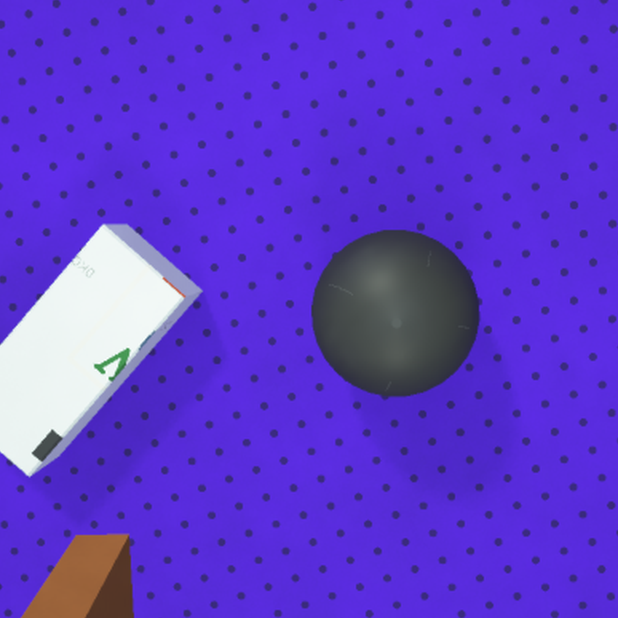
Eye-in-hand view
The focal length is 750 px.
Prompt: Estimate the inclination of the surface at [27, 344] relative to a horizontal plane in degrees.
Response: 0

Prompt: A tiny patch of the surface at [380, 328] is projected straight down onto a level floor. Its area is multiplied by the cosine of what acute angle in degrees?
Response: 10

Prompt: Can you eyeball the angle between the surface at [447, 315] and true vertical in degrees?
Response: 55

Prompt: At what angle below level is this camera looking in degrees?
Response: 82

